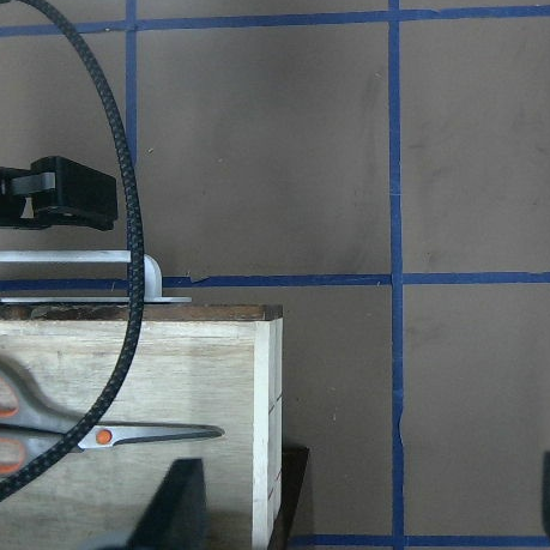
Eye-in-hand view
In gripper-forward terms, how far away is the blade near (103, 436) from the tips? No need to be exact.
9 in.

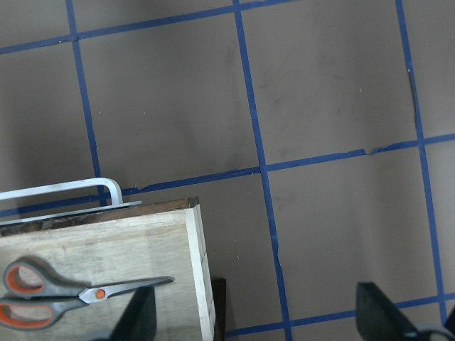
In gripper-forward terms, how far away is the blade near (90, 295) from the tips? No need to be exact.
8 in.

